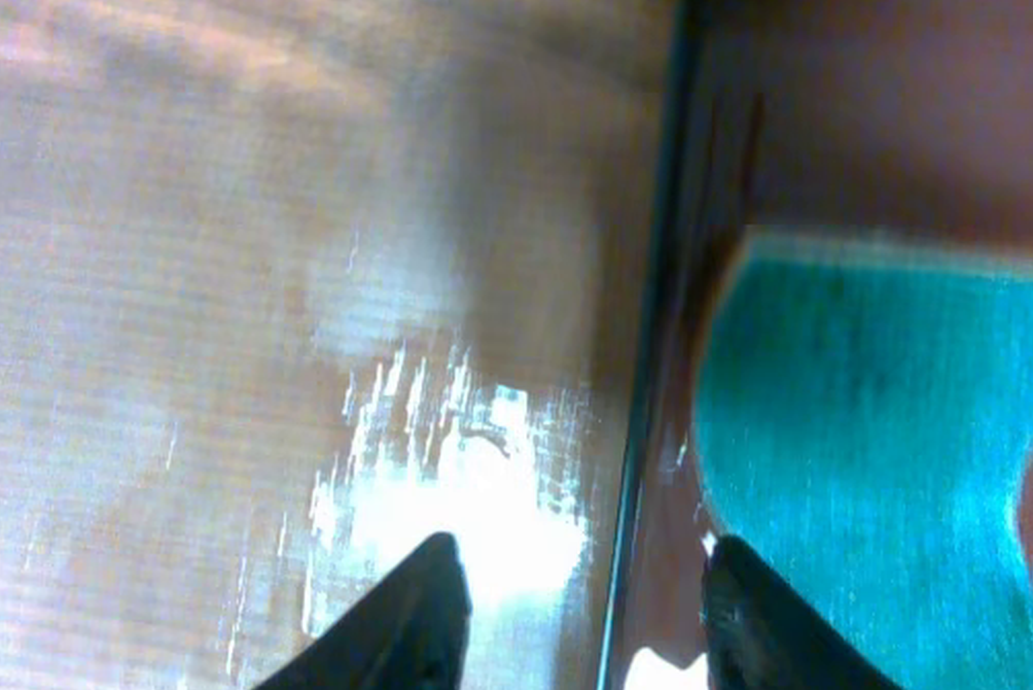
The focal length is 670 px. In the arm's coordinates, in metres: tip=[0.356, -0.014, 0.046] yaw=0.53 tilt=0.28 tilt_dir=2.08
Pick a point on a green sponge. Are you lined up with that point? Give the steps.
Green sponge: at (894, 359)
Going straight down, the gripper lands at: (580, 436)
Gap right in the image ≈ 0.047 m
Gap up in the image ≈ 0.028 m
Image right, in the arm's axes = (cos(yaw), sin(yaw)) = (cos(0.53), sin(0.53)) = (0.863, 0.506)
Image up, in the arm's axes = (-sin(yaw), cos(yaw)) = (-0.506, 0.863)
Move = gap right × image right + gap up × image up = 0.047 × (0.863, 0.506) + 0.028 × (-0.506, 0.863) = (0.026, 0.048) m
Goal = tip + move = (0.356, -0.014) + (0.026, 0.048) = (0.382, 0.034) m
Length of the move = √(0.026² + 0.048²) = 0.055 m
Lined up (within 0.02 m)? 0.055 ≥ 0.02, so no
